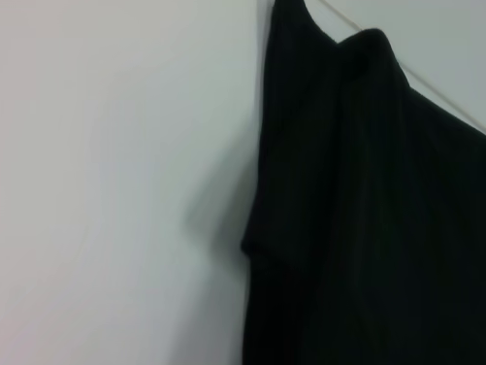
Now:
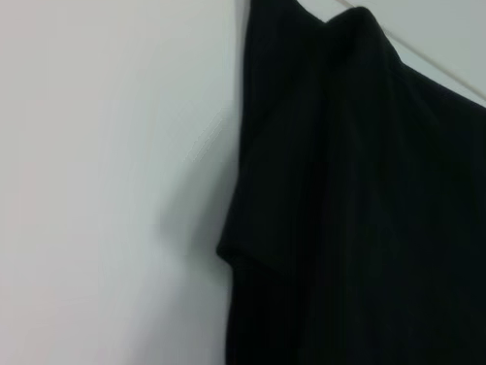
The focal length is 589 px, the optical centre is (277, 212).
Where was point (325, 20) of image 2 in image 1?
[338, 41]
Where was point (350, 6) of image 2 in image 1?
[361, 29]
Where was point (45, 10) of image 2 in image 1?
[87, 10]
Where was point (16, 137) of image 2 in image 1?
[59, 127]
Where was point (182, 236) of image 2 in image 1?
[206, 233]
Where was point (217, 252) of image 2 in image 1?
[242, 248]
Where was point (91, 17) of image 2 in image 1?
[129, 21]
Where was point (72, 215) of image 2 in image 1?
[108, 204]
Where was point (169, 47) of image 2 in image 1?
[197, 54]
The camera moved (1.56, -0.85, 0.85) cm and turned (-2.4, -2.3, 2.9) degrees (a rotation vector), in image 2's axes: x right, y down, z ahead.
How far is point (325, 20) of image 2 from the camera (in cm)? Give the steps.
Match in image 1: (338, 41)
Lens distortion: small
With the camera's turn undone = (338, 41) rotated by (2.4, 2.3, -2.9) degrees = (353, 9)
Parallax in x = 353 − 325 = 28 px
Pixels from centre = 353 − 277 = 76 px
Depth = (focal length × move right − pixels from centre × move ahead) ÷ parallax = (589 × 1.56 − 76 × 0.85) ÷ 28 = (918.84 − 64.6) ÷ 28 = 854.24 ÷ 28 = 30.5 cm
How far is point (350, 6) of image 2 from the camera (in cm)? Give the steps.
Match in image 1: (361, 29)
Lens distortion: small
With the camera's turn undone = (361, 29) rotated by (2.4, 2.3, -2.9) degrees = (376, -4)
Parallax in x = 376 − 350 = 26 px
Pixels from centre = 376 − 277 = 99 px
Depth = (focal length × move right − pixels from centre × move ahead) ÷ parallax = (589 × 1.56 − 99 × 0.85) ÷ 26 = (918.84 − 84.15) ÷ 26 = 834.69 ÷ 26 = 32.1 cm
